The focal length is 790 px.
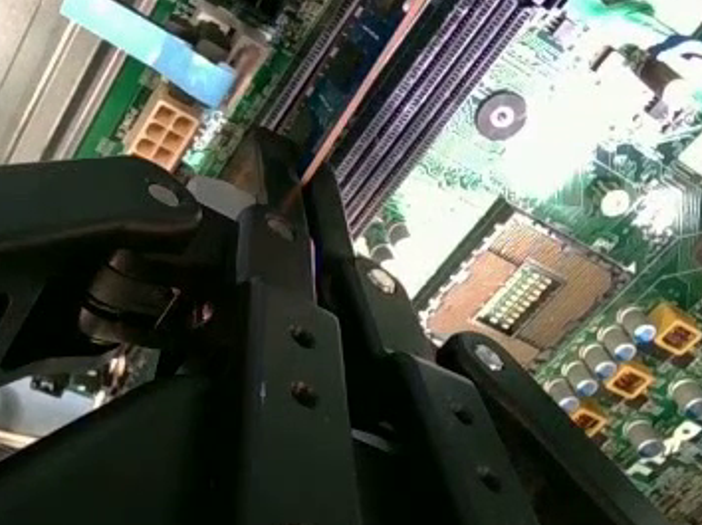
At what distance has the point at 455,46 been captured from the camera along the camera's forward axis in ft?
0.55

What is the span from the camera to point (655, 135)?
7.69 inches

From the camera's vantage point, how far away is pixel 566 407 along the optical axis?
0.763 ft

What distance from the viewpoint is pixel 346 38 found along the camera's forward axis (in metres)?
0.16

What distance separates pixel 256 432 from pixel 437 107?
11.6 cm

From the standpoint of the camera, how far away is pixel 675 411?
9.99 inches

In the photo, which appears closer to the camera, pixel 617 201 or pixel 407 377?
pixel 407 377

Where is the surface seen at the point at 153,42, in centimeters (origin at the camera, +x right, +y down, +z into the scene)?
(-3.7, -4.2, 14.3)

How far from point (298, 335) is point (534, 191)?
0.393 feet

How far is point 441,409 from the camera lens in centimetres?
9.4

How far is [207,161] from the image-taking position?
0.18m

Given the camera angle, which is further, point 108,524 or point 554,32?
point 554,32

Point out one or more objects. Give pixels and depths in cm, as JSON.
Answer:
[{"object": "ram", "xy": [383, 42], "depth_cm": 15.4}]

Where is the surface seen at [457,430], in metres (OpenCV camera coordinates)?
(0.012, 0.019, 0.092)

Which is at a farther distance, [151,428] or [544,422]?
[544,422]

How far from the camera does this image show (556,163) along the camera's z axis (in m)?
0.20

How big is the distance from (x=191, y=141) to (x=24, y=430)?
0.391ft

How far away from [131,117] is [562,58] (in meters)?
0.10
